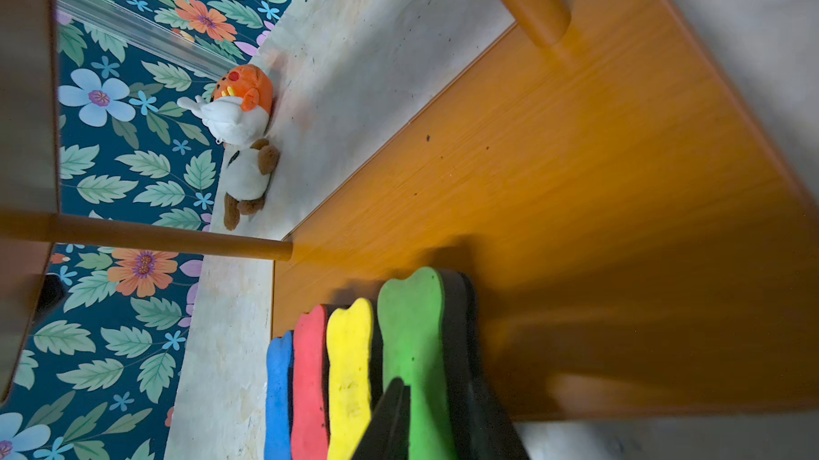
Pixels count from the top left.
Prompt: From the tips of the fingers, how far forward along the approach axis is the plush toy at (x=251, y=166)?
Response: 26.5 cm

Prompt: is the plush toy at (x=251, y=166) left of the jaws
Response: yes

